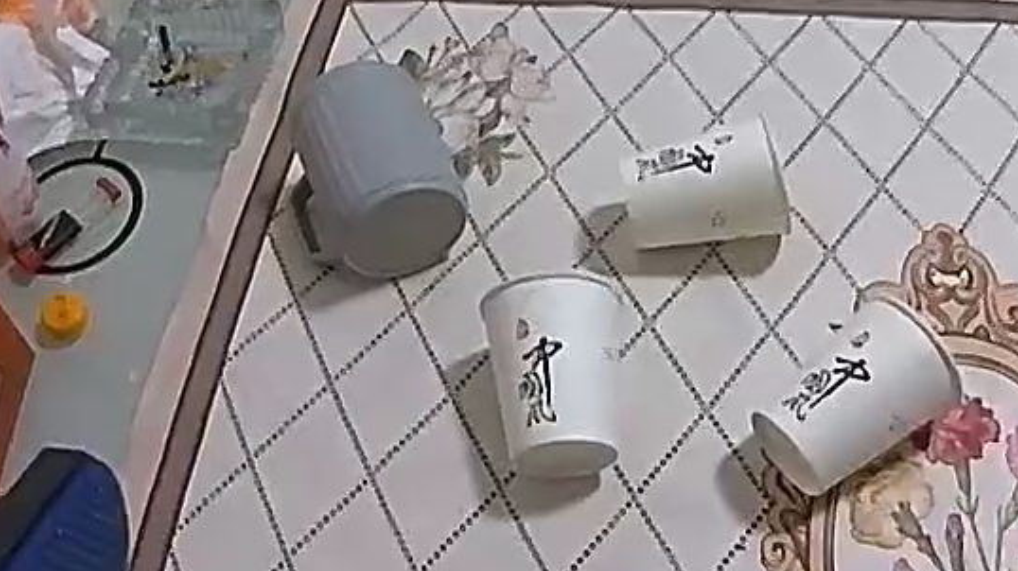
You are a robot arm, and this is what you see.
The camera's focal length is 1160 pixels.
If the grey mug and the white printed cup were accidentally swapped, on which side of the white printed cup would the grey mug then be, right or left?
a: left
b: right
Answer: b: right
Swinging the camera to the left, is the white printed cup lost from view later or earlier than the middle of the current shot?
a: earlier
b: later
Answer: a: earlier
Working up from the photo's lower edge, would the grey mug be met later than the white printed cup?
a: yes
b: no
Answer: a: yes
